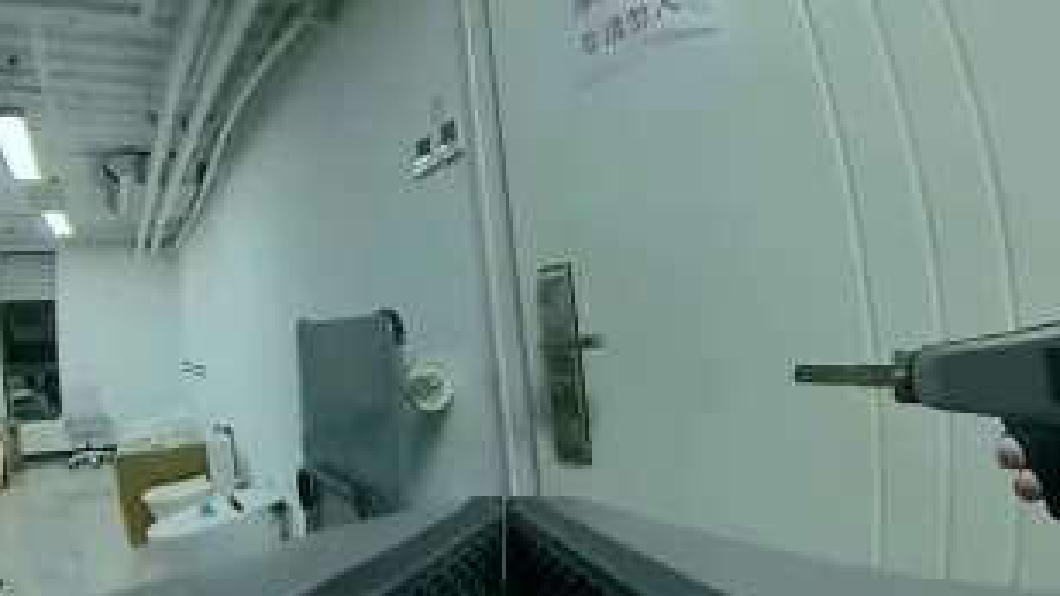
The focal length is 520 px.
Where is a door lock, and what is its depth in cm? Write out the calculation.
Pixel: (559, 363)
Edges: (559, 263), (577, 462)
Size in the image = √((577 − 559)² + (462 − 263)²) = 200 px
Physical size ≈ 33.6 cm
Depth = focal length × physical size ÷ size in the image = 520 × 33.6 ÷ 200 = 87.4 cm
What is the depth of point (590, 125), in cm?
81.6
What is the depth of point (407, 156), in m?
1.320
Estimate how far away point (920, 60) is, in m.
0.453
